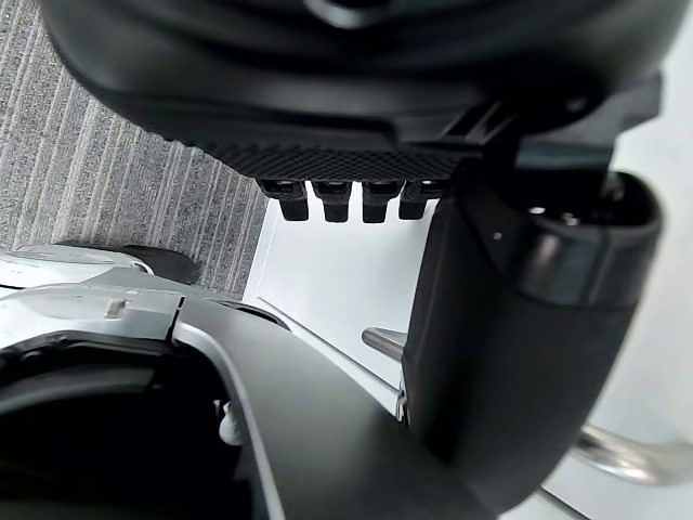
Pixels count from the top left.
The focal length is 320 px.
Operator: Who is nearer to the camera, point (139, 193) or point (521, 50)?
Robot: Point (521, 50).
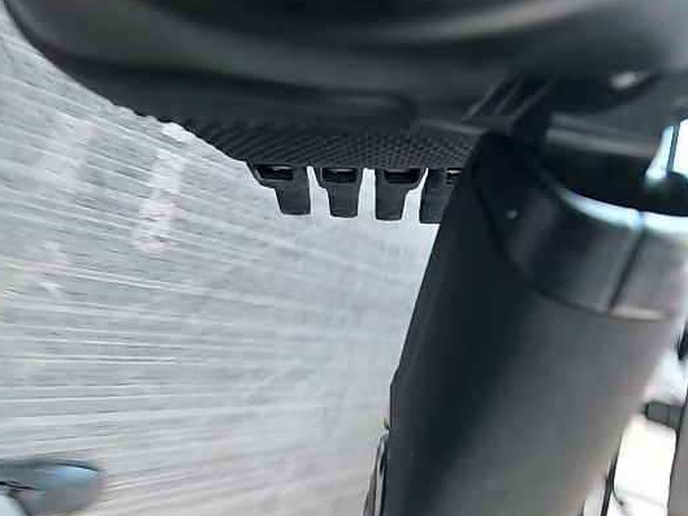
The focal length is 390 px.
Operator: Who is nearer to the camera, point (51, 342) or point (471, 395)?
Robot: Point (471, 395).
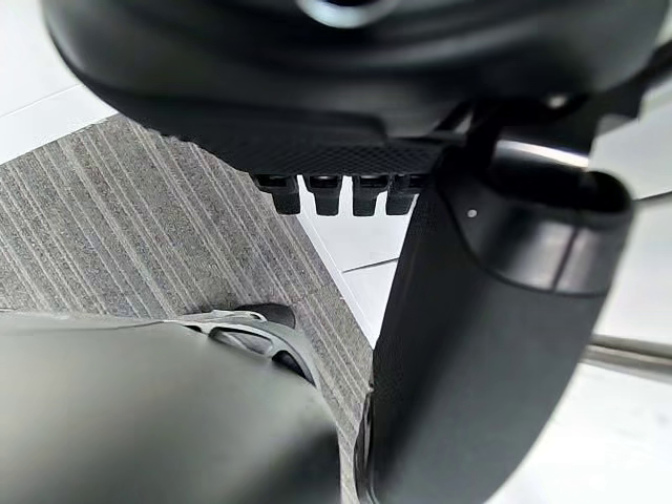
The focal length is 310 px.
Operator: Who is nearer to the camera, point (281, 204) or point (13, 395)?
Robot: Point (13, 395).
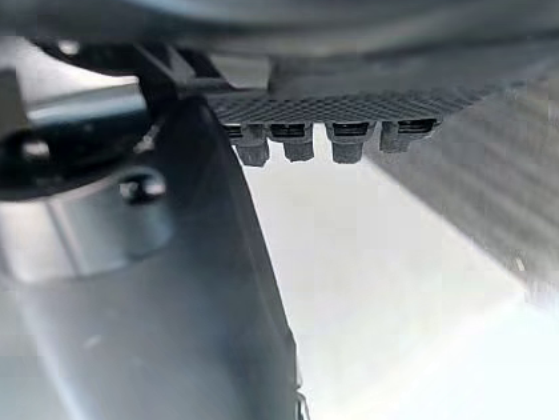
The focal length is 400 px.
Operator: Who is nearer to the camera, point (413, 2) or point (354, 107)?
Robot: Point (413, 2).
